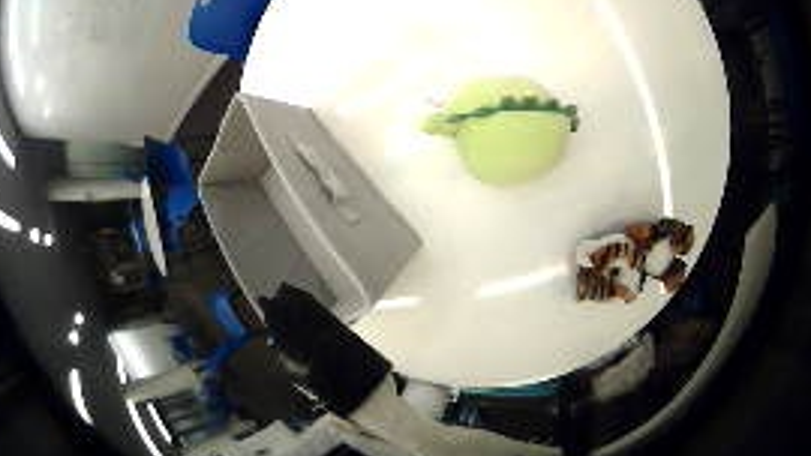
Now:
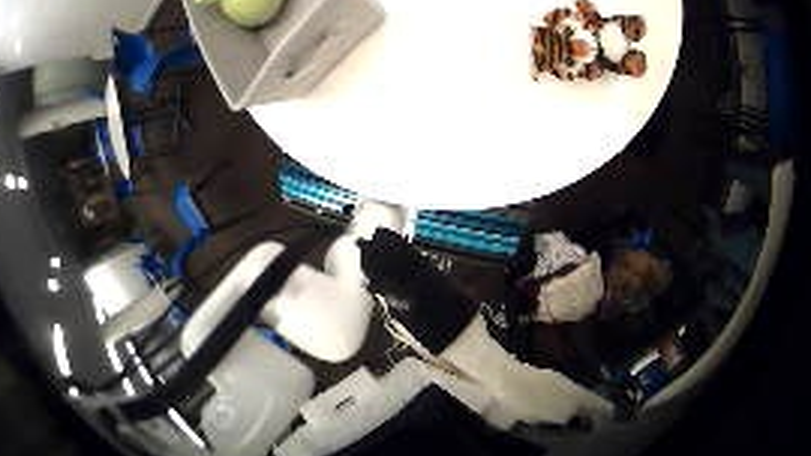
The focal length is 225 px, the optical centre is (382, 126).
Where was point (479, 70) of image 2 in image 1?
[521, 295]
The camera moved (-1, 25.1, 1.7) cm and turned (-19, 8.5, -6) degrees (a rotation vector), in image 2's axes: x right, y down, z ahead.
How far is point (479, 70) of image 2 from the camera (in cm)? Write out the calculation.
Match in image 1: (521, 295)
Lens distortion: too large to triangulate
Depth ≈ 32.0 cm
